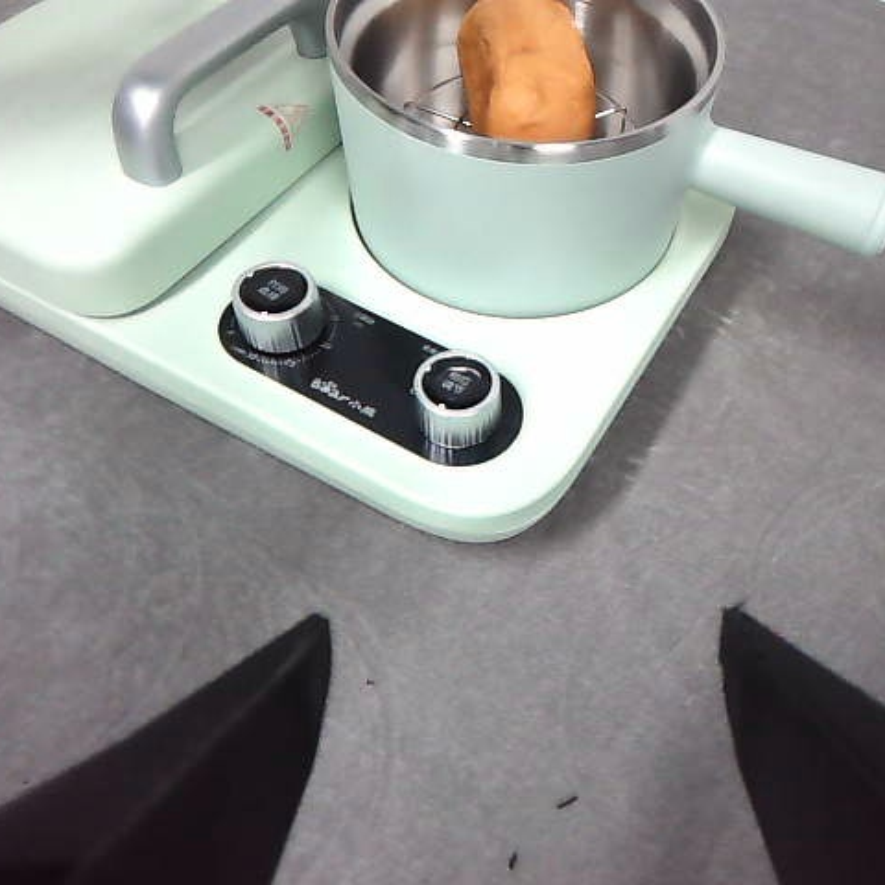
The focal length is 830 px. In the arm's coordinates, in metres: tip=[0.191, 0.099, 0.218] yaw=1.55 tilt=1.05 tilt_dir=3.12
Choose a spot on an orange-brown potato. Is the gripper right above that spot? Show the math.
Orange-brown potato: at (526, 69)
Going straight down, the gripper lands: below the picture
Error right in the picture ~ 0.000 m
Error up in the picture ~ 0.261 m
Picture right, in the arm's axes = (cos(yaw), sin(yaw)) = (cos(1.55), sin(1.55)) = (0.021, 1.000)
Picture up, in the arm's axes = (-sin(yaw), cos(yaw)) = (-1.000, 0.021)
Move = error right * picture right + error up * picture up = 0.000 * (0.021, 1.000) + 0.261 * (-1.000, 0.021) = (-0.261, 0.005) m
Goal = tip + move = (0.191, 0.099) + (-0.261, 0.005) = (-0.070, 0.104) m
Distance to move = sqrt((-0.261)**2 + 0.005**2) = 0.261 m
Lined up (within 0.02 m)? 0.261 >= 0.02, so no
